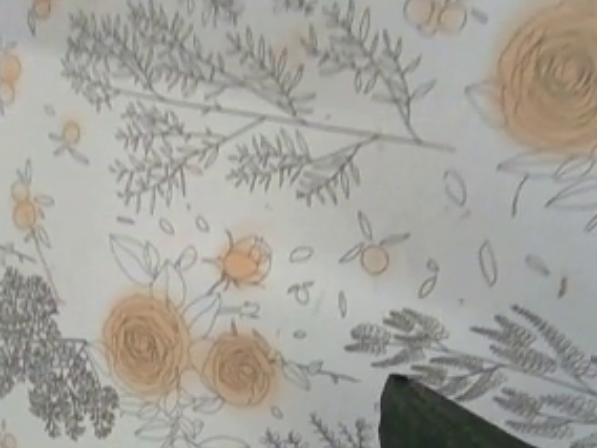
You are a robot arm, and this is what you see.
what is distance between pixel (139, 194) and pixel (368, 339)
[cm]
10.1

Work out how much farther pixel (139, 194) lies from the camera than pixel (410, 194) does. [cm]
4.2

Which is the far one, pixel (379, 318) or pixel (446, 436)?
pixel (379, 318)

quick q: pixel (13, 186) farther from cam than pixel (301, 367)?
Yes

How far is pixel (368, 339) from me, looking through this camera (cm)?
27.4

